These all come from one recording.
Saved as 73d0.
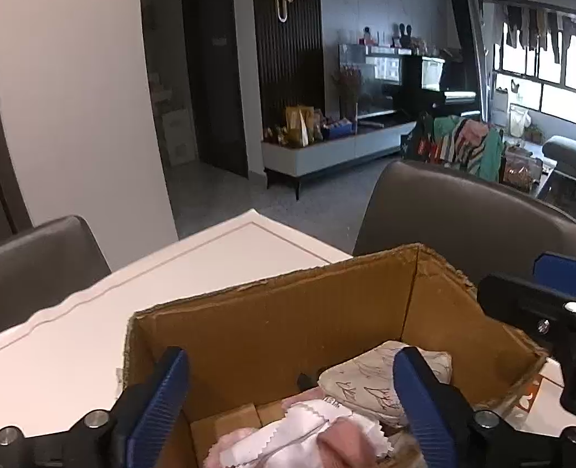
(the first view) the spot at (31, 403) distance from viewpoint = 28.4 centimetres.
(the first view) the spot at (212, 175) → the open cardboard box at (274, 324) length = 304.3 centimetres.
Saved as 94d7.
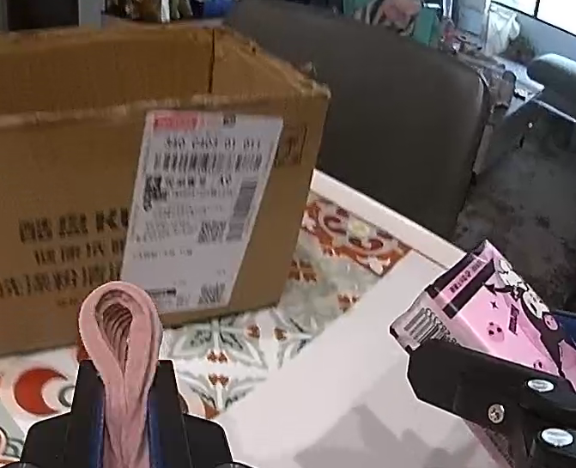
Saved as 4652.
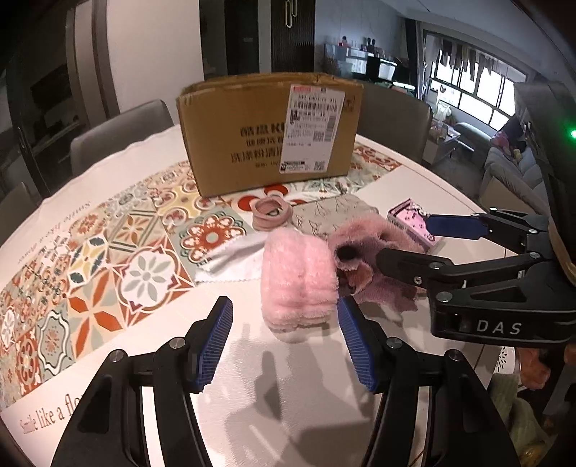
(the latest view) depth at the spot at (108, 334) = 16.0 centimetres.
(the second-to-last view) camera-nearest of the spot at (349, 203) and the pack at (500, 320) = The pack at (500, 320).
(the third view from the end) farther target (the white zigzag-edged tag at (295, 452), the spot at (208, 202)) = The spot at (208, 202).
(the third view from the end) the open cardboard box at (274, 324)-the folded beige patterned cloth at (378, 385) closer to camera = The folded beige patterned cloth.
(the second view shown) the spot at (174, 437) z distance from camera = 8.8 centimetres.
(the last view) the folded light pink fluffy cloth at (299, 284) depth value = 14.8 centimetres.
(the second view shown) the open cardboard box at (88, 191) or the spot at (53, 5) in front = The open cardboard box at (88, 191).
